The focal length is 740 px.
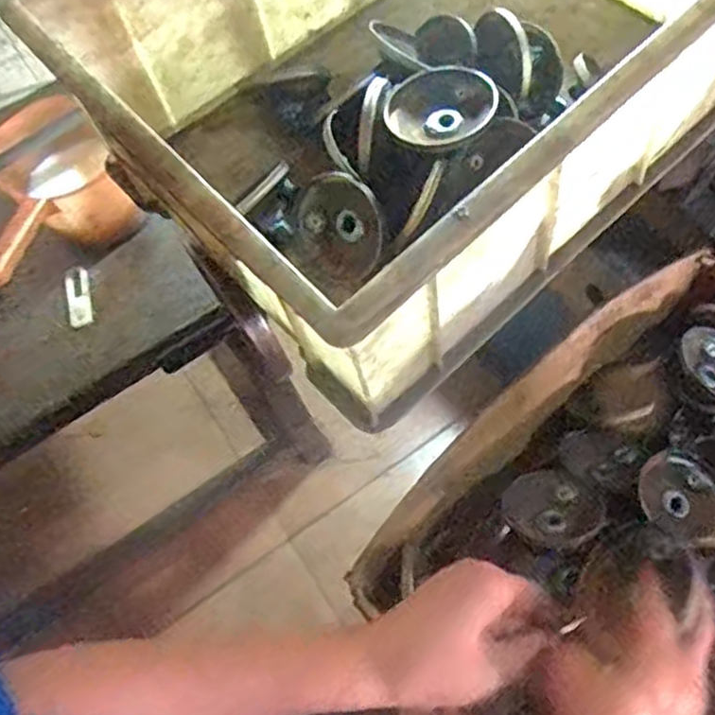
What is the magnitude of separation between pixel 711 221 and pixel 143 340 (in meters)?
0.692

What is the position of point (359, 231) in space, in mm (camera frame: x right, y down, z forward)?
(4, -94, 548)

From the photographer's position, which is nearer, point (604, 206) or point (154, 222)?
point (604, 206)

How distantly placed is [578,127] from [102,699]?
1.250ft

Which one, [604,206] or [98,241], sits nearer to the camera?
[604,206]

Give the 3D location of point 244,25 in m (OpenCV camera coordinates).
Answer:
(-0.090, -0.275, 0.615)

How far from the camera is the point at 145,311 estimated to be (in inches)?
38.08

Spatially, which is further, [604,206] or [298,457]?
[298,457]

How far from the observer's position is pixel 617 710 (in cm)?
34.0

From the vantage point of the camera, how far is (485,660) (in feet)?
1.224

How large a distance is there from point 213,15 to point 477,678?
515mm

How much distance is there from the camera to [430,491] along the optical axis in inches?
23.64

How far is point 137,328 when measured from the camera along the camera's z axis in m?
0.967

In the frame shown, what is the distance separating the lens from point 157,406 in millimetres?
1568

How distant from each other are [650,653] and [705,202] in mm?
563

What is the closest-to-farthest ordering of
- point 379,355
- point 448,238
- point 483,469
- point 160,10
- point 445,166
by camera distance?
point 448,238
point 379,355
point 445,166
point 160,10
point 483,469

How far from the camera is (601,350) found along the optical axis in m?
0.662

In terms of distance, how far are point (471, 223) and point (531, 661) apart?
232 mm

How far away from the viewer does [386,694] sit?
37.2 centimetres

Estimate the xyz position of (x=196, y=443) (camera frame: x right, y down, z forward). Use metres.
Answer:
(-0.333, 0.179, 1.620)

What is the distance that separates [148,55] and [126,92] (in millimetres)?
35

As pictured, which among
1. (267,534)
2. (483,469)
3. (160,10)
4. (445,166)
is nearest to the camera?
(445,166)

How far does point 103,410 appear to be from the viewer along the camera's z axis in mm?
1547
